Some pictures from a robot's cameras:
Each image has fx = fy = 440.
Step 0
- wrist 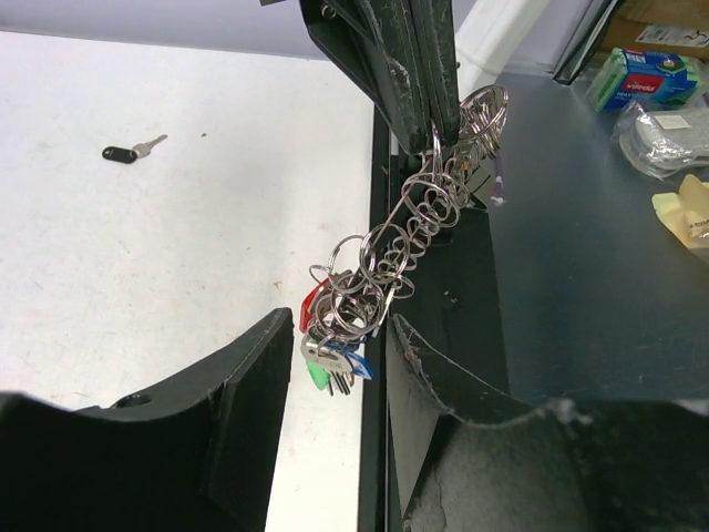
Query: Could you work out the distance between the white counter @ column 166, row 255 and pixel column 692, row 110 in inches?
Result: 30.0 inches
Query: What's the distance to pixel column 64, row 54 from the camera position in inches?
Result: 26.6 inches
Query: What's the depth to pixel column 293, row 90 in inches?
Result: 26.5 inches
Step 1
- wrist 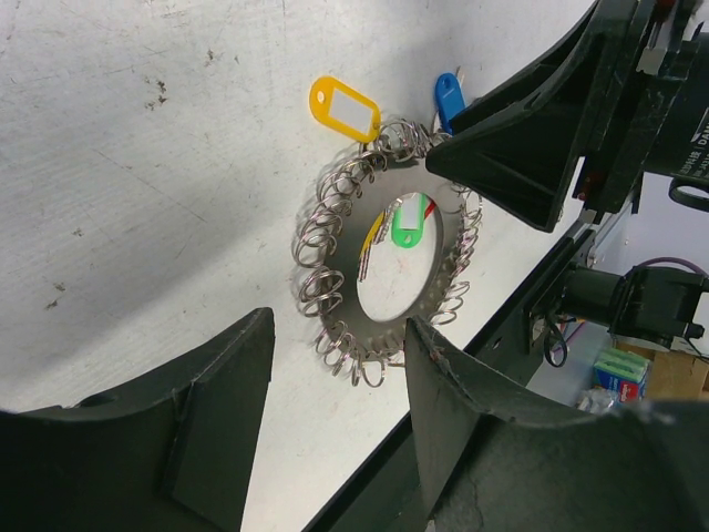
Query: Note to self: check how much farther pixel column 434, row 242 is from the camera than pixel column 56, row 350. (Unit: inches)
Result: 6.3 inches
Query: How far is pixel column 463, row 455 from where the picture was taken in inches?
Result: 2.7 inches
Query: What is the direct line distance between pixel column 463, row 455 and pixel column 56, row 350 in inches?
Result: 5.8 inches
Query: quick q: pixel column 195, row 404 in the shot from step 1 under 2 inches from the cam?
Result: no
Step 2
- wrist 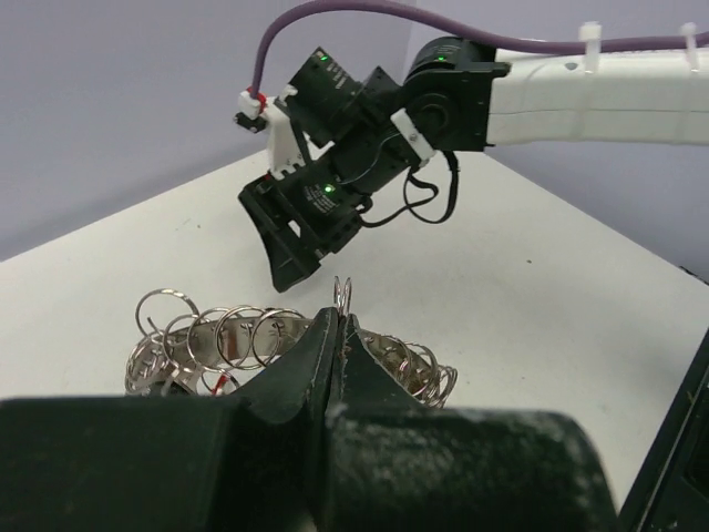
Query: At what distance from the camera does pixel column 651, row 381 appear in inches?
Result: 21.4 inches
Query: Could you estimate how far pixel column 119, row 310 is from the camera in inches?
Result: 20.5 inches
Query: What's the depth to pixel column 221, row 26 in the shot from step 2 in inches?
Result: 22.9 inches
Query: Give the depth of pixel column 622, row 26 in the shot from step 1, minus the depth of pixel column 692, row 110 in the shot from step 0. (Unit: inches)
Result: -19.0 inches
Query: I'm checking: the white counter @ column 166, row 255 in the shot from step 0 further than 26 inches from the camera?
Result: no
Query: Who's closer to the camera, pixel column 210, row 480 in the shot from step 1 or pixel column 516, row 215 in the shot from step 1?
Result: pixel column 210, row 480 in the shot from step 1
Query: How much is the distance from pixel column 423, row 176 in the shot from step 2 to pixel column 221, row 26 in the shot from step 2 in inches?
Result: 15.2 inches
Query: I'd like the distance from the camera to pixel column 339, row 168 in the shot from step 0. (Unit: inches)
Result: 23.9 inches
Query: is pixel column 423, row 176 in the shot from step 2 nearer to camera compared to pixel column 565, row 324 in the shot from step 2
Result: no
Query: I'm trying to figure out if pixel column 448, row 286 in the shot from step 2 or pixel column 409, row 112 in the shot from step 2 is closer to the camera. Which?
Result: pixel column 409, row 112 in the shot from step 2
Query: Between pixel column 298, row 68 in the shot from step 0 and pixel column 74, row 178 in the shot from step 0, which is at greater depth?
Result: pixel column 298, row 68 in the shot from step 0
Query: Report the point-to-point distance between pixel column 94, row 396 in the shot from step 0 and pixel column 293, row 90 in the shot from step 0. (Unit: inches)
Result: 19.7 inches
